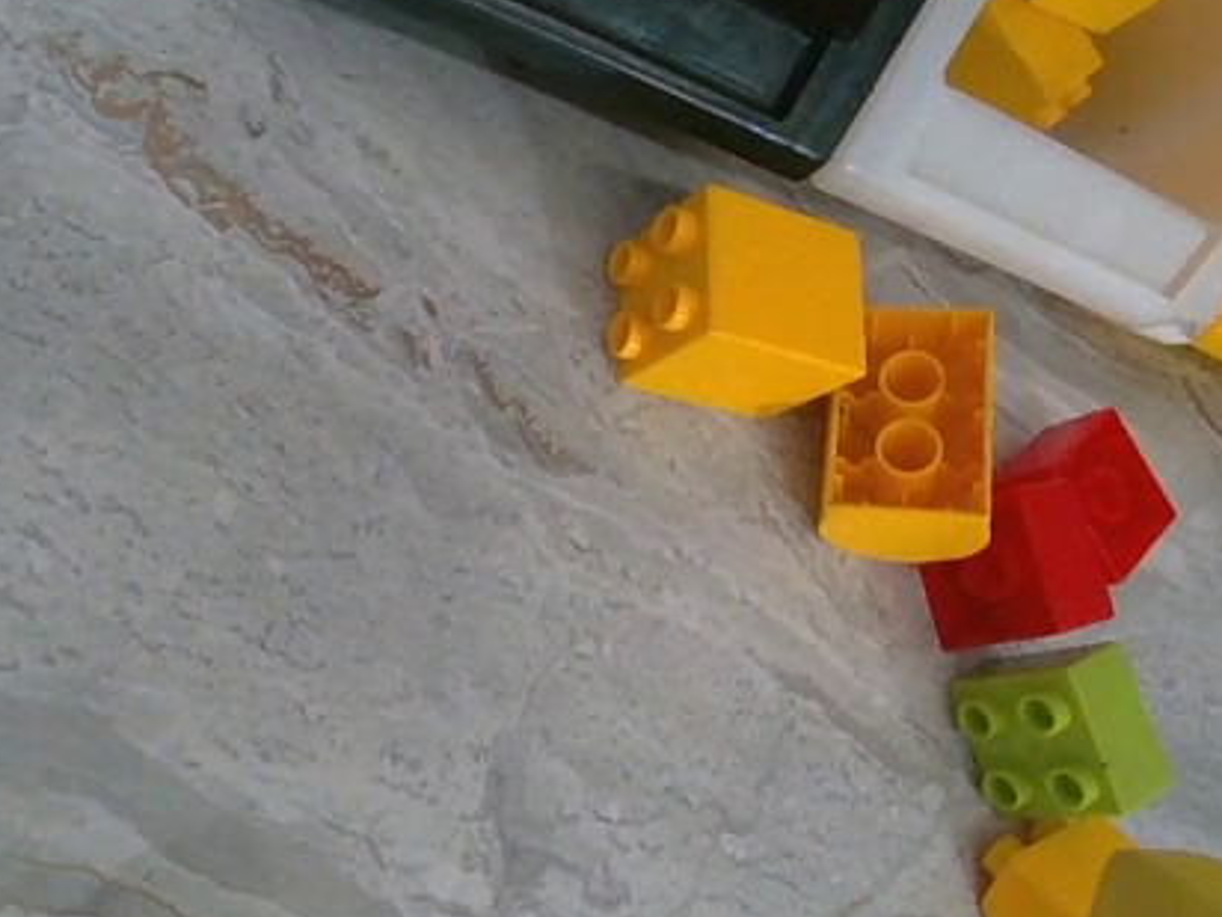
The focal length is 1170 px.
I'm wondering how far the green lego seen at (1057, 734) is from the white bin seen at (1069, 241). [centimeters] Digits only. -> 11.1
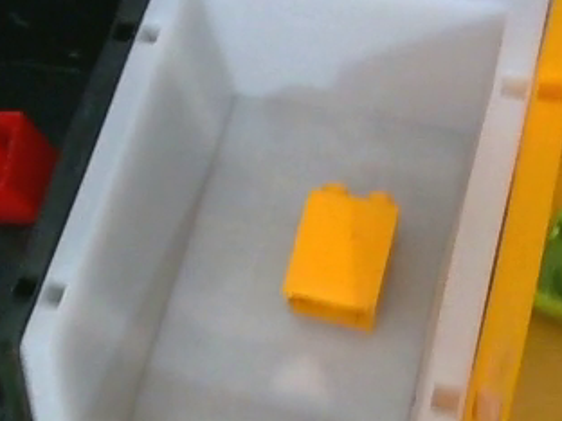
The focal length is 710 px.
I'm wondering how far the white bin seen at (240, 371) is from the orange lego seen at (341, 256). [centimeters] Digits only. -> 6.1
